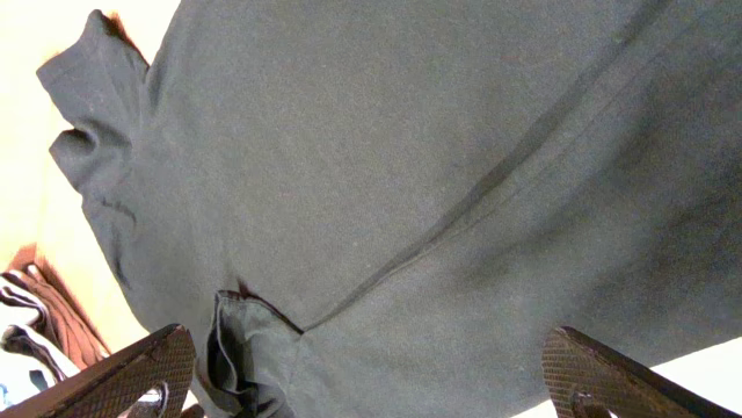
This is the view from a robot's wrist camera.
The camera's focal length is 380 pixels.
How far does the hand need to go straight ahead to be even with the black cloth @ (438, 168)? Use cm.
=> Roughly 13.2 cm.
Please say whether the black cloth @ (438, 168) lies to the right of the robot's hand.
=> yes
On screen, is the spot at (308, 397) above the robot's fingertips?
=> No.
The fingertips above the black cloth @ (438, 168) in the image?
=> No.
